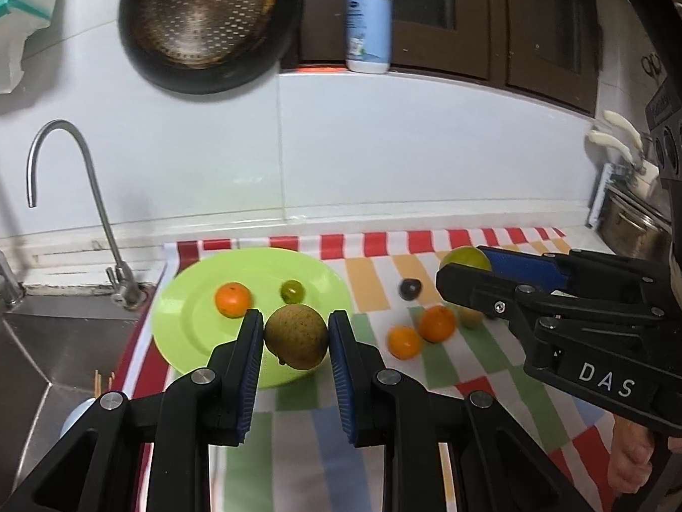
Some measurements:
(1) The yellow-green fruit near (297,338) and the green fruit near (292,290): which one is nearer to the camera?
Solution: the yellow-green fruit
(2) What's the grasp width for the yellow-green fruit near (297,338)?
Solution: around 2.7 centimetres
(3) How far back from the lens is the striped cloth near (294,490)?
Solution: around 17.3 centimetres
